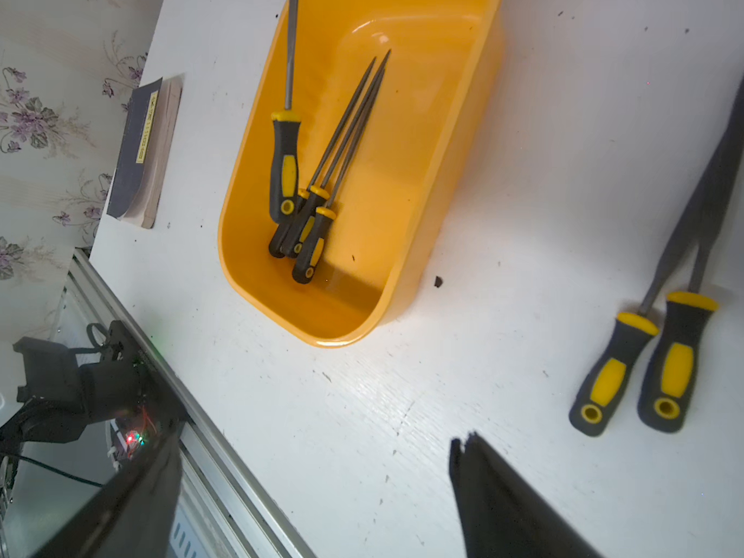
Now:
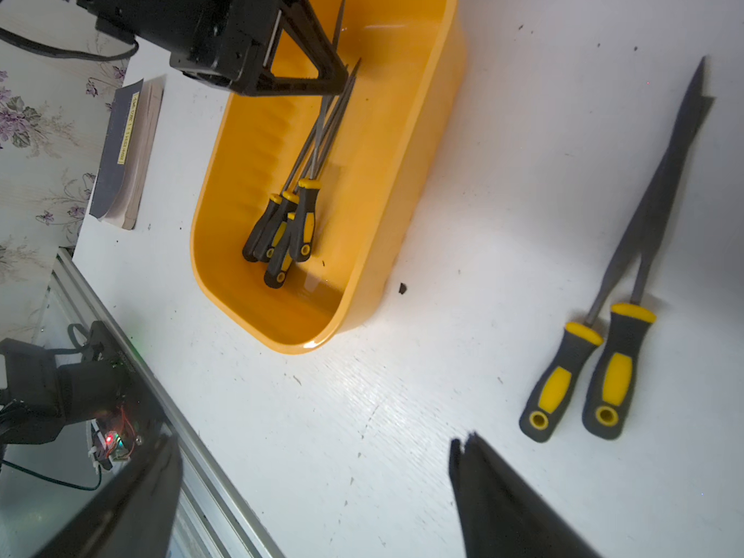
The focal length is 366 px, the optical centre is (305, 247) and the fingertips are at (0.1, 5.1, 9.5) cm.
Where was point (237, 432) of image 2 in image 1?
[263, 431]
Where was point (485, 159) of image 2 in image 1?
[526, 149]
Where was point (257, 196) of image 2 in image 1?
[284, 191]
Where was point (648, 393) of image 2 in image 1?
[711, 384]
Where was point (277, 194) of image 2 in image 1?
[304, 188]
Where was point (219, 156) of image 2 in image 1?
[246, 151]
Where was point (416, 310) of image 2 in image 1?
[453, 303]
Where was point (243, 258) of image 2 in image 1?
[269, 253]
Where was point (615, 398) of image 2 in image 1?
[676, 390]
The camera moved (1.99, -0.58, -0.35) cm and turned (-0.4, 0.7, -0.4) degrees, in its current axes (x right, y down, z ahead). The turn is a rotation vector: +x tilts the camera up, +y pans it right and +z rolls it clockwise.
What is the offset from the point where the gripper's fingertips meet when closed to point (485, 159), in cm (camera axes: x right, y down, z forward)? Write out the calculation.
In image 1: (526, 149)
Lens distortion: small
With the camera's turn undone = (526, 149) rotated by (0.4, -0.7, 0.4) degrees = (521, 149)
Shift in x = 521 - 485 = 36 px
Pixels from centre = 521 - 305 = 216 px
Depth = (focal length * move right - pixels from centre * move ahead) / shift = (366 * 1.99 - 216 * (-0.35)) / 36 = (728.34 - (-75.6)) / 36 = 803.94 / 36 = 22.3 cm
Right of the camera ~ 11.0 cm
Down from the camera ~ -5.0 cm
From the fingertips = (right, down, depth) - fingertips = (11.0, -5.0, 22.3) - (0.1, 5.1, 9.5) = (10.9, -10.1, 12.8) cm
Between the fingers? no
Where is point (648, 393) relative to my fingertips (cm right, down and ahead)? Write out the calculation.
In image 1: (711, 384)
Lens distortion: small
With the camera's turn undone = (711, 384) rotated by (0.4, -0.7, 0.4) degrees = (699, 382)
Shift in x = 699 - 648 = 51 px
Pixels from centre = 699 - 305 = 394 px
Depth = (focal length * move right - pixels from centre * move ahead) / shift = (366 * 1.99 - 394 * (-0.35)) / 51 = (728.34 - (-137.9)) / 51 = 866.24 / 51 = 17.0 cm
Right of the camera ~ 16.0 cm
Down from the camera ~ 6.4 cm
From the fingertips = (right, down, depth) - fingertips = (16.0, 6.4, 17.0) - (0.1, 5.1, 9.5) = (15.9, 1.3, 7.5) cm
Between the fingers? no
